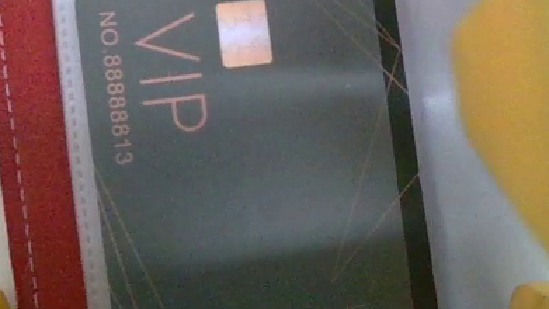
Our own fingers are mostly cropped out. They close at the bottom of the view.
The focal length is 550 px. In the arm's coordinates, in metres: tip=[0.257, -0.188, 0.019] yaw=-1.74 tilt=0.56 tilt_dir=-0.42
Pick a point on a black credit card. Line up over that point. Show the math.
Black credit card: at (249, 219)
Going straight down, the gripper lands at: (277, 306)
Error right in the image ≈ -0.004 m
Error up in the image ≈ 0.014 m
Image right, in the arm's axes = (cos(yaw), sin(yaw)) = (cos(-1.74), sin(-1.74)) = (-0.168, -0.986)
Image up, in the arm's axes = (-sin(yaw), cos(yaw)) = (0.986, -0.168)
Move = error right × image right + error up × image up = -0.004 × (-0.168, -0.986) + 0.014 × (0.986, -0.168) = (0.014, 0.002) m
Goal = tip + move = (0.257, -0.188) + (0.014, 0.002) = (0.271, -0.186) m
Distance to move = √(0.014² + 0.002²) = 0.014 m
Lined up to begin with (within 0.02 m)? 0.014 < 0.02, so yes
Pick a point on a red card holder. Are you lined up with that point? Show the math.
Red card holder: at (25, 188)
Going straight down, the gripper lands at: (277, 306)
Error right in the image ≈ -0.042 m
Error up in the image ≈ 0.020 m
Image right, in the arm's axes = (cos(yaw), sin(yaw)) = (cos(-1.74), sin(-1.74)) = (-0.168, -0.986)
Image up, in the arm's axes = (-sin(yaw), cos(yaw)) = (0.986, -0.168)
Move = error right × image right + error up × image up = -0.042 × (-0.168, -0.986) + 0.020 × (0.986, -0.168) = (0.027, 0.038) m
Goal = tip + move = (0.257, -0.188) + (0.027, 0.038) = (0.284, -0.150) m
Distance to move = √(0.027² + 0.038²) = 0.047 m
Lined up (within 0.02 m)? 0.047 ≥ 0.02, so no
